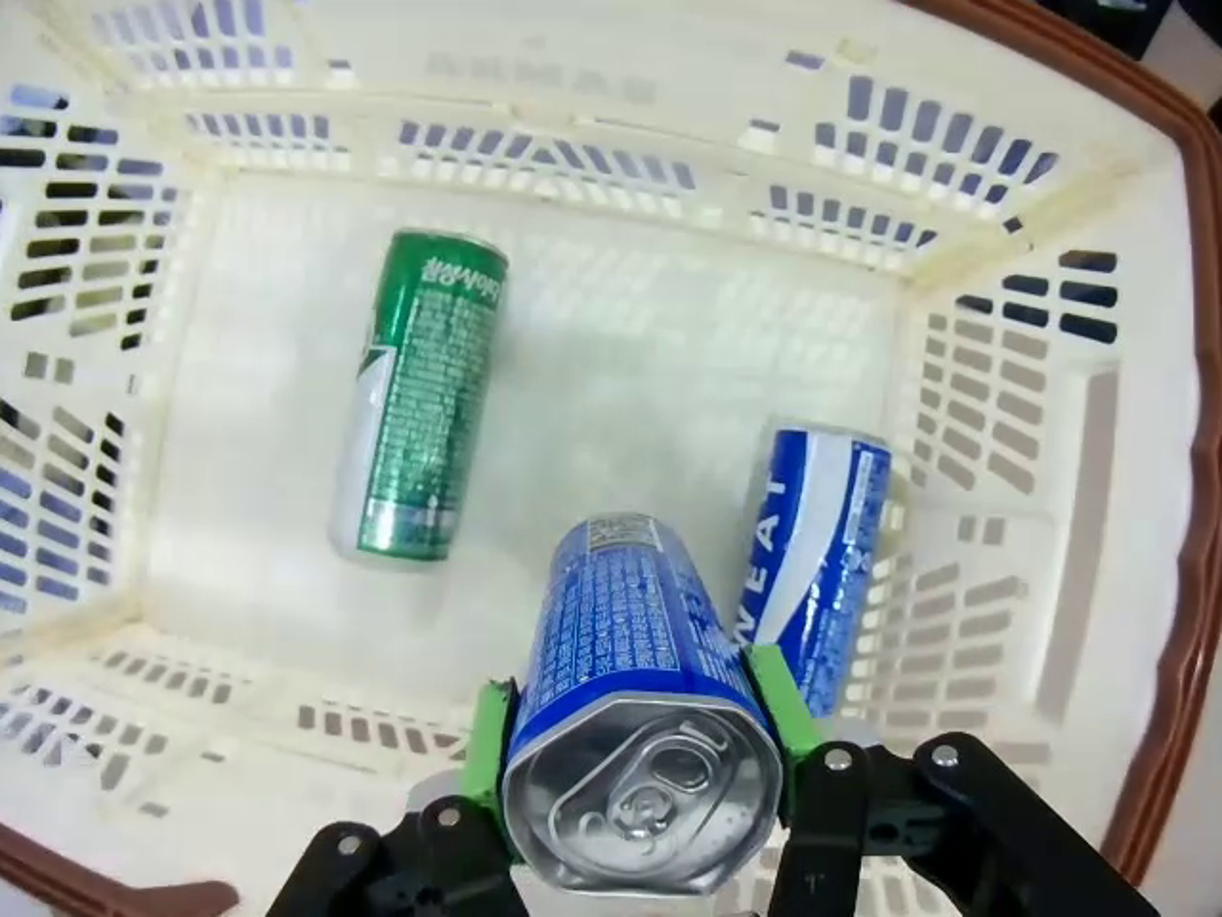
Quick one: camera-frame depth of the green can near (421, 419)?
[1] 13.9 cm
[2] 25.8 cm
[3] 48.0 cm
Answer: 2
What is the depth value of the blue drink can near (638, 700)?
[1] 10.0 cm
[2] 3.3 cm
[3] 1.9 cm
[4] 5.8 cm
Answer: 1
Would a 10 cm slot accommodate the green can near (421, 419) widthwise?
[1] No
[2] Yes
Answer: 2
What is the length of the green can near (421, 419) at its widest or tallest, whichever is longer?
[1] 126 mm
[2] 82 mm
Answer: 1
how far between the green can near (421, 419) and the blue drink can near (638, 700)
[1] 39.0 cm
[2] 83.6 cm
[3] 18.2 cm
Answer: 3
